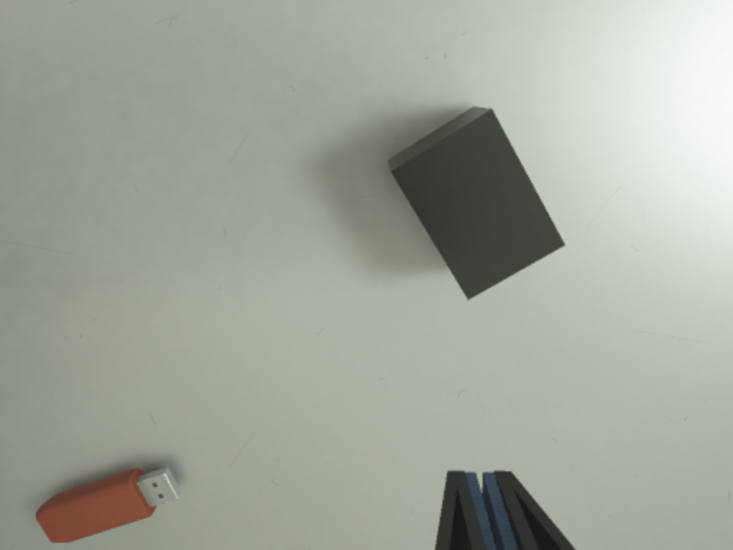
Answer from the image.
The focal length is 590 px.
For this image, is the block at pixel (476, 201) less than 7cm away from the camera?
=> Nope
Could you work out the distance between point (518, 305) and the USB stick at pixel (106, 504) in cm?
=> Straight line: 17.0cm.
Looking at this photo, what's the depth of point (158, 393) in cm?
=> Its depth is about 22.0cm.
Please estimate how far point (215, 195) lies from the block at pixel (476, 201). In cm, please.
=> Approximately 8.7cm.
